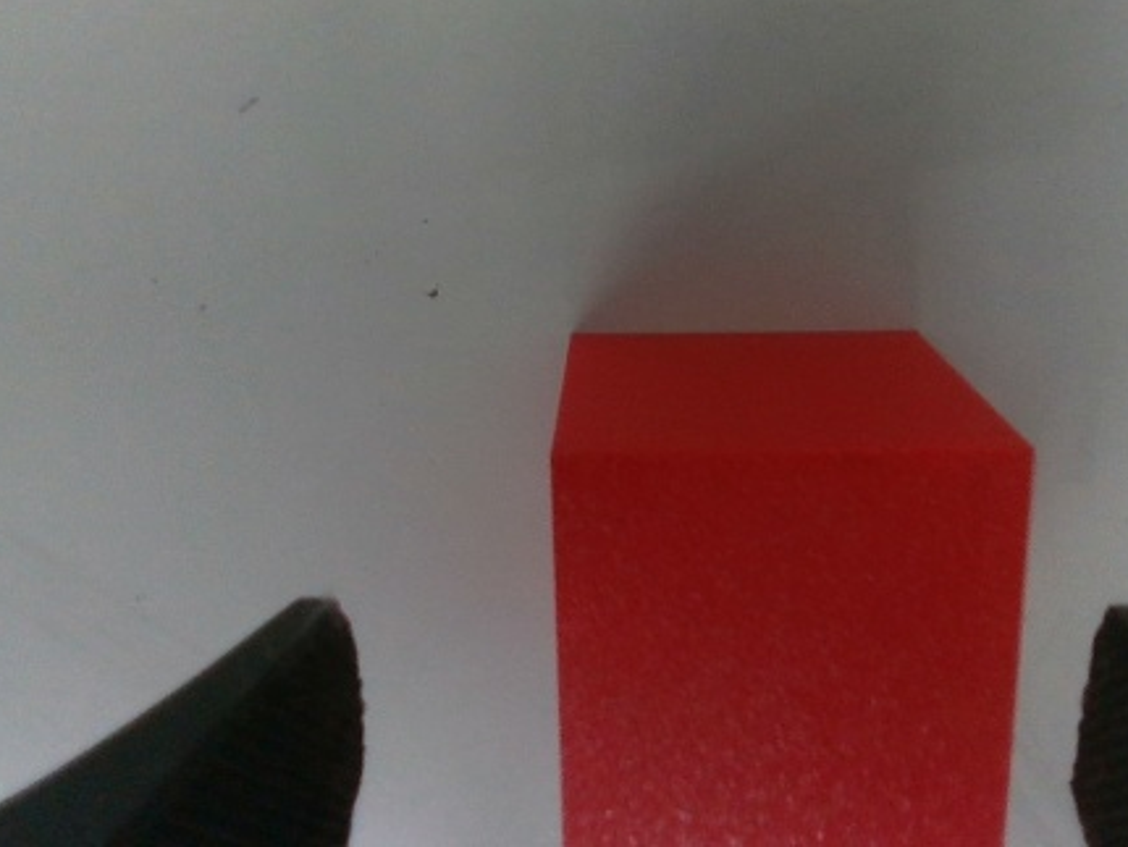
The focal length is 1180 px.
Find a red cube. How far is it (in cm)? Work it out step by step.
Location: (796, 470)
Opposite edges: (557, 590), (1021, 590)
Span in the image = 1021 - 557 = 464 px
Real span: about 5.0 cm
Depth = focal length * real span / span in the image = 1180 * 5.0 / 464 = 12.7 cm
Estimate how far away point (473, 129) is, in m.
0.155
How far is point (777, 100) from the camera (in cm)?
15.6
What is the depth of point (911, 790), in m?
0.134
